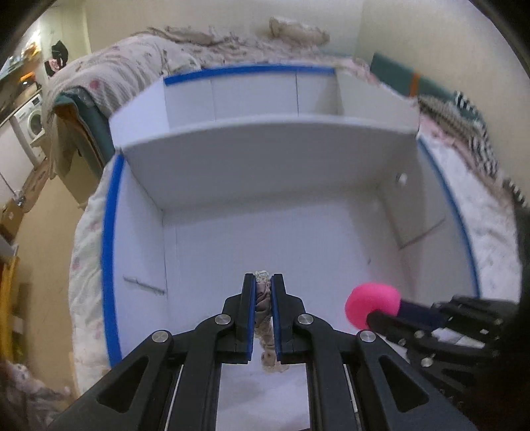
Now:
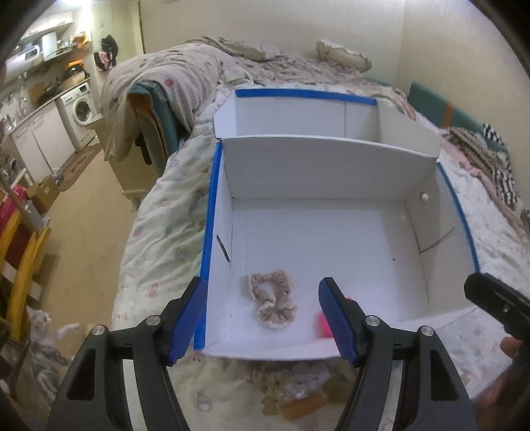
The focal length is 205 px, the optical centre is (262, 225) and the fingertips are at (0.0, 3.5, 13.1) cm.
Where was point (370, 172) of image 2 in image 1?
[327, 156]
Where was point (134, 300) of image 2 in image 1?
[85, 342]
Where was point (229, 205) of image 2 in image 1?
[154, 222]
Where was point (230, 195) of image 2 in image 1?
[155, 208]
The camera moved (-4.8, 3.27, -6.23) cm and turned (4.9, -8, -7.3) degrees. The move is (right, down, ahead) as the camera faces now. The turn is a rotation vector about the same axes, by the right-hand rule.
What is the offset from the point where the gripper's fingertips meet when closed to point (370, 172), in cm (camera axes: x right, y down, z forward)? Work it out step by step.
Match in image 1: (327, 156)
Lens distortion: too large to triangulate
Estimated depth ~ 27.0 cm
Right of the camera ~ 16.1 cm
Down from the camera ~ -8.0 cm
Offset = (right, down, depth) - fingertips = (16.1, -8.0, 27.0) - (0.0, 3.5, 13.1) = (16.1, -11.5, 13.9) cm
Between the fingers? no
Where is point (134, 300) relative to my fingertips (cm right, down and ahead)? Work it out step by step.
Match in image 1: (85, 342)
Lens distortion: too large to triangulate
Estimated depth ~ 24.8 cm
Right of the camera ~ -19.3 cm
Down from the camera ~ 11.2 cm
Offset = (right, down, depth) - fingertips = (-19.3, 11.2, 24.8) - (0.0, 3.5, 13.1) = (-19.3, 7.7, 11.7) cm
Between the fingers? no
